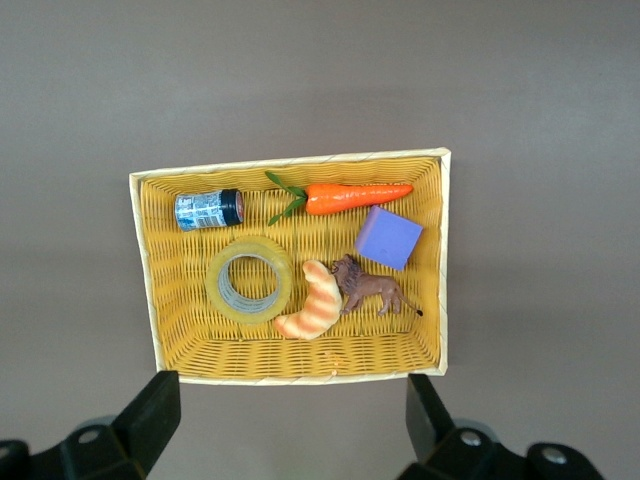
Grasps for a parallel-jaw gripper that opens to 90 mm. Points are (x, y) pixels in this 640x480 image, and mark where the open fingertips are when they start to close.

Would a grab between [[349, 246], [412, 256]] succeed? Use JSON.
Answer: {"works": true}

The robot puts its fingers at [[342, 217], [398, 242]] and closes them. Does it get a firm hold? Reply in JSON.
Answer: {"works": false, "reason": "finger_hits_object"}

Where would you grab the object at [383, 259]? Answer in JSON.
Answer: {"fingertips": [[372, 264], [409, 211]]}

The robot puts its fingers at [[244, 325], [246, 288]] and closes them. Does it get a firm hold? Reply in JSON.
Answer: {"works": true}

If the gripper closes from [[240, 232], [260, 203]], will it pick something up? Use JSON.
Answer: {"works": false, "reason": "finger_hits_object"}

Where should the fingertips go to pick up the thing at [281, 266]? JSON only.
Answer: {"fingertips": [[213, 248], [238, 267]]}

